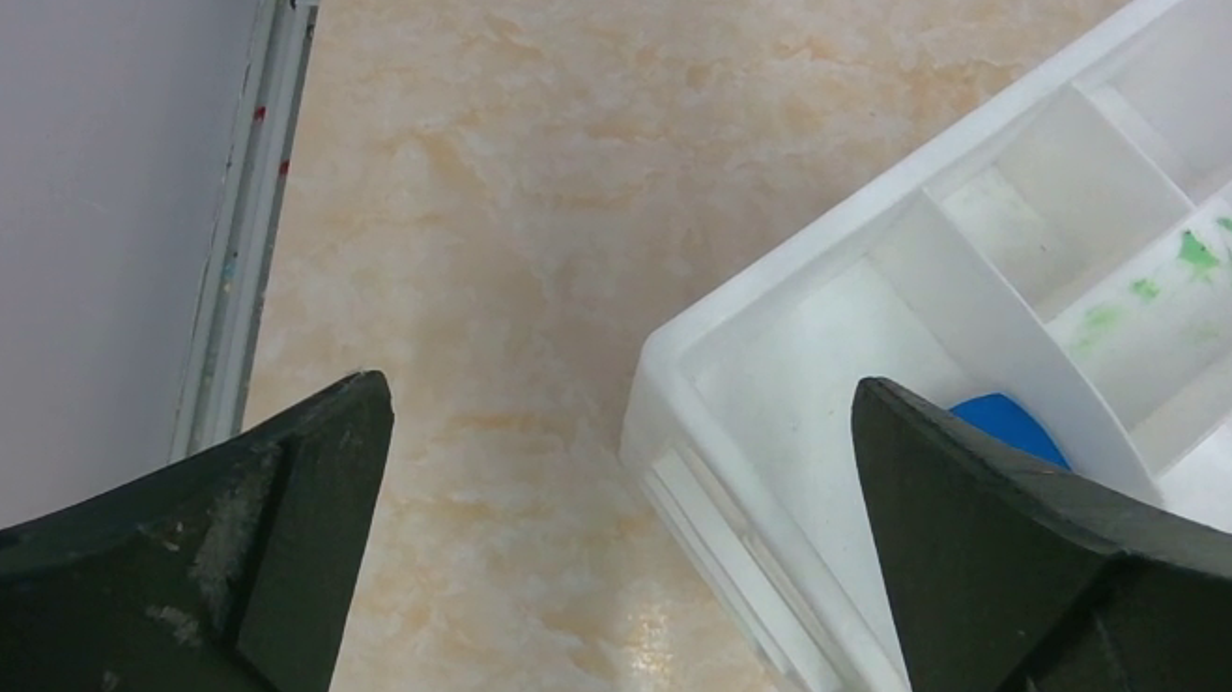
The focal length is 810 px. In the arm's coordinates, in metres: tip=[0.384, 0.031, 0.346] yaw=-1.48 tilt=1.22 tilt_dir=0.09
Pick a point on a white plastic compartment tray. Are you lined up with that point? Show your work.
White plastic compartment tray: pixel (1060, 247)
Where the gripper would land, going straight down: (610, 526)
Error right in the picture ≈ 0.159 m
Error up in the picture ≈ 0.082 m
Picture right, in the arm's axes = (cos(yaw), sin(yaw)) = (cos(-1.48), sin(-1.48)) = (0.091, -0.996)
Picture up, in the arm's axes = (-sin(yaw), cos(yaw)) = (0.996, 0.091)
Move = error right × picture right + error up × picture up = 0.159 × (0.091, -0.996) + 0.082 × (0.996, 0.091) = (0.096, -0.151) m
New position = tip + move = (0.384, 0.031) + (0.096, -0.151) = (0.480, -0.120) m
Distance to move = √(0.096² + (-0.151)²) = 0.179 m
Lined up (within 0.02 m)? 0.179 ≥ 0.02, so no
